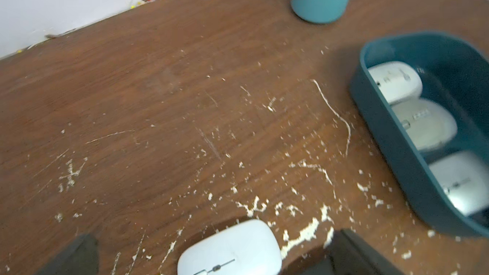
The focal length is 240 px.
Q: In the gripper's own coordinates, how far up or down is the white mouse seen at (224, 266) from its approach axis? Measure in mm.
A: Down by 161 mm.
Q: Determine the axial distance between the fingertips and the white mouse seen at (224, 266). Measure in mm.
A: ~90 mm.
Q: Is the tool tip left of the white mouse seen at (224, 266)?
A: Yes.
